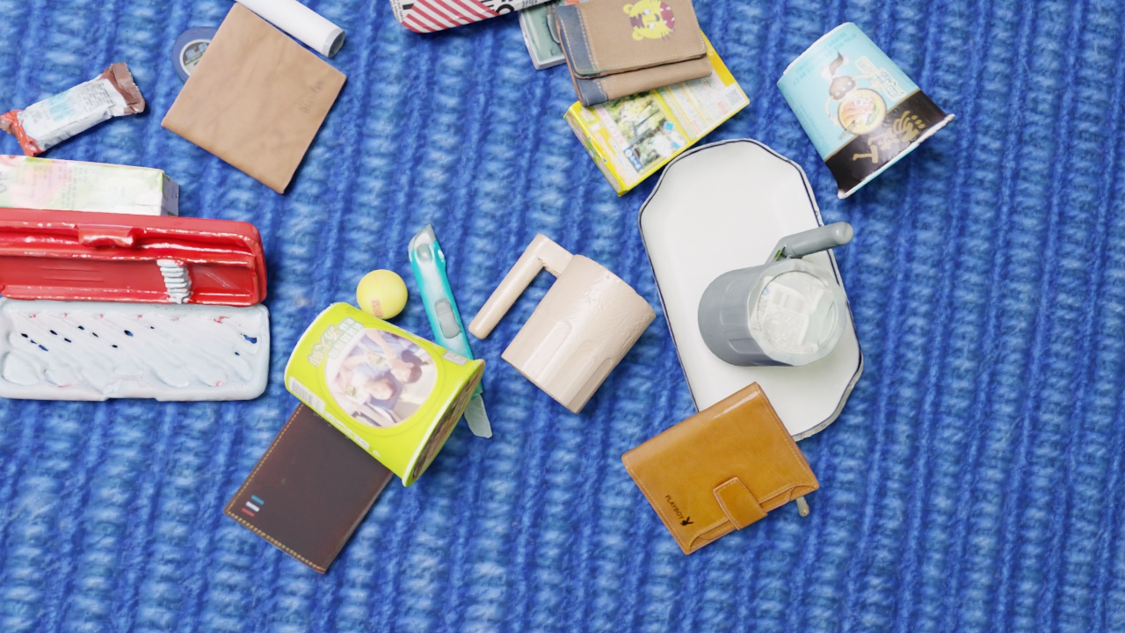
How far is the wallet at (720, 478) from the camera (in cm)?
67.7
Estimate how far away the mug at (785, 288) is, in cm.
63.5
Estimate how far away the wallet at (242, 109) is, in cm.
63.8
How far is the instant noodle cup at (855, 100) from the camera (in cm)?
69.5
